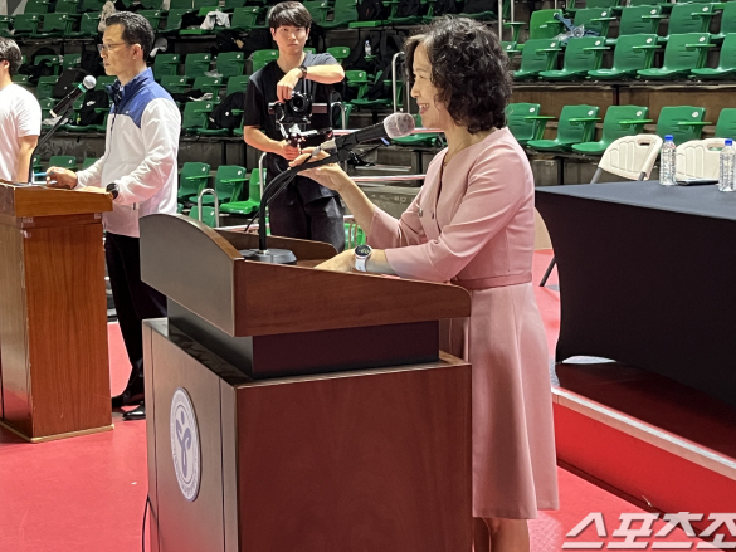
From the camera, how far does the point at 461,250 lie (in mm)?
1627

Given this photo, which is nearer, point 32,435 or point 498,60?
point 498,60

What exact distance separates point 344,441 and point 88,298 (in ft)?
6.85

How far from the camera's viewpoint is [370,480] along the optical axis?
1432mm

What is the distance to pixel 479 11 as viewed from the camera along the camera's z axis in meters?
9.15

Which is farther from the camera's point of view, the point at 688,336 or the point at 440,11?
the point at 440,11

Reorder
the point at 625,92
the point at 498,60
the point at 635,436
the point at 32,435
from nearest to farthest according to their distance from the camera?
the point at 498,60 < the point at 635,436 < the point at 32,435 < the point at 625,92

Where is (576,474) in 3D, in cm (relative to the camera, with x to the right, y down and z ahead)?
(62, 59, 298)

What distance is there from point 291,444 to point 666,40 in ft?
22.0

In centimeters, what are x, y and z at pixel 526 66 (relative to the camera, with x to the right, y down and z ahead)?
(131, -173, 827)

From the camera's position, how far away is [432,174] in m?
1.83

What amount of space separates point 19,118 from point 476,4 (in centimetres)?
558

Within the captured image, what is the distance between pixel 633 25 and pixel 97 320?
5833 millimetres

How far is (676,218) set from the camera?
278cm

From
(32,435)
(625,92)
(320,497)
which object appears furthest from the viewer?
(625,92)

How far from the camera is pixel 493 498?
5.53 feet

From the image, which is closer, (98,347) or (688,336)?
(688,336)

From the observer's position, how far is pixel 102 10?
12209mm

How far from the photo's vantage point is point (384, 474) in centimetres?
144

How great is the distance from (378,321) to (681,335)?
5.48 ft

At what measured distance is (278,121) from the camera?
124 inches

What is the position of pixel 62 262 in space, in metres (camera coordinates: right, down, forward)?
(-0.98, -0.04, 3.24)

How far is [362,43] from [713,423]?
7596mm
